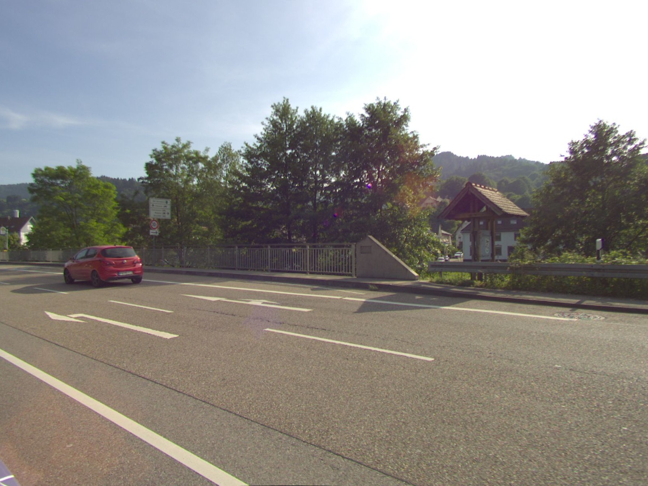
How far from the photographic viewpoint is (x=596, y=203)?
24.8m

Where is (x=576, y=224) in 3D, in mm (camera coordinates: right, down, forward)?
(12523, -922, 21177)

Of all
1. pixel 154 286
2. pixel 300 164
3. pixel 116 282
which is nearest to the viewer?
pixel 116 282

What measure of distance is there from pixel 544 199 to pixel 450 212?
46.9ft

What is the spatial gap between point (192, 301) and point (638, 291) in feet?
34.7

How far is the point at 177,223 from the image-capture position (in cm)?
3465

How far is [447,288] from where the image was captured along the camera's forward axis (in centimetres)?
1126

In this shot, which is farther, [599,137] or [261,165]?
[261,165]

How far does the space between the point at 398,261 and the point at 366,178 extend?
17.4m

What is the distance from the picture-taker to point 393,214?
27.2 metres

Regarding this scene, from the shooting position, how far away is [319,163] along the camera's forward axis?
84.3 ft

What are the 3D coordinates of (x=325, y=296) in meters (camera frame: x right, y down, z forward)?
(0.04, 1.40, 10.99)

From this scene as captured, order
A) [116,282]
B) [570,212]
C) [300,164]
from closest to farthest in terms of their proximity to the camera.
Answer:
[116,282] → [570,212] → [300,164]

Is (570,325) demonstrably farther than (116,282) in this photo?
No

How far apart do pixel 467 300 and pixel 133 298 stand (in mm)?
8945

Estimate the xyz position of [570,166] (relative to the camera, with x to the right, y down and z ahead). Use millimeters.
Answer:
(14194, -4304, 24491)

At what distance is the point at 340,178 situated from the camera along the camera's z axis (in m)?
29.7

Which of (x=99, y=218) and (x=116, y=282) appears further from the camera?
(x=99, y=218)

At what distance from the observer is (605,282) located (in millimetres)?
10187

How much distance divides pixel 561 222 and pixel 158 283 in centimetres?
1938

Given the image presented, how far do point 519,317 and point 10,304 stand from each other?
12127mm

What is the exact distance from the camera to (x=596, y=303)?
887 cm

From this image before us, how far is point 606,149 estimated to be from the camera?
872 inches
